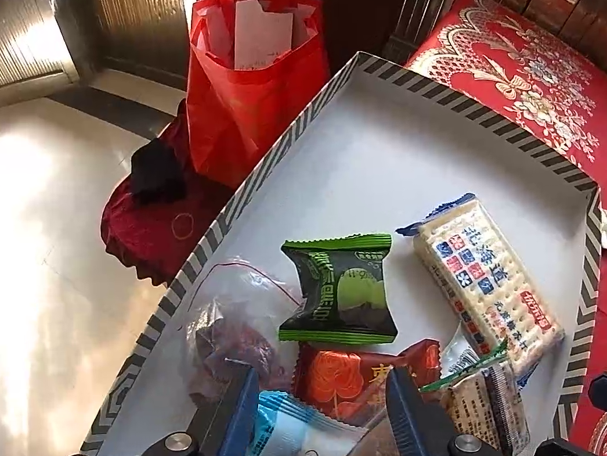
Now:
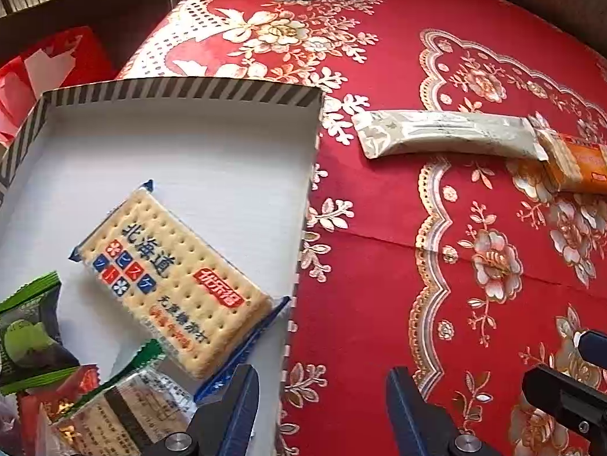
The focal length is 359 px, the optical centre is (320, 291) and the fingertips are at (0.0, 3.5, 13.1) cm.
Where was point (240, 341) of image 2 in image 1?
[539, 356]
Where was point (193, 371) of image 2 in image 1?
[515, 370]
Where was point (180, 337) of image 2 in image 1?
[508, 340]
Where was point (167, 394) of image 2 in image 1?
[515, 385]
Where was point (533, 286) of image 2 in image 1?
out of view
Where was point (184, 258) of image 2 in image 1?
[513, 277]
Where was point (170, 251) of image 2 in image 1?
[504, 266]
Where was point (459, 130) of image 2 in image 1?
out of view
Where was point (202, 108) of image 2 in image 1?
[507, 151]
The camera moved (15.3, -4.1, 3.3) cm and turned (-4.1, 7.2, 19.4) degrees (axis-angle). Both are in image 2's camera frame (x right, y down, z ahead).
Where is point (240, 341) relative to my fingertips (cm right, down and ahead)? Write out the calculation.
In image 1: (539, 356)
Lens distortion: too large to triangulate
Estimated depth ~ 17.1 cm
Right of the camera = (x - centre x) * depth / focal length = (240 - 320) * 17.1 / 359 = -3.8 cm
Down from the camera = (y - centre y) * depth / focal length = (341 - 291) * 17.1 / 359 = 2.4 cm
Offset = (right, down, depth) - fingertips = (-3.8, 2.4, 17.1) - (0.0, 3.5, 13.1) = (-3.8, -1.1, 4.0) cm
Between the fingers? no
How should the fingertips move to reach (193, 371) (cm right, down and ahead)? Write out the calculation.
In image 1: (515, 370)
Lens distortion: too large to triangulate
Estimated depth ~ 15.9 cm
Right of the camera ~ -6.0 cm
Down from the camera ~ 3.8 cm
Offset = (right, down, depth) - fingertips = (-6.0, 3.8, 15.9) - (0.0, 3.5, 13.1) = (-6.0, 0.3, 2.8) cm
Between the fingers? no
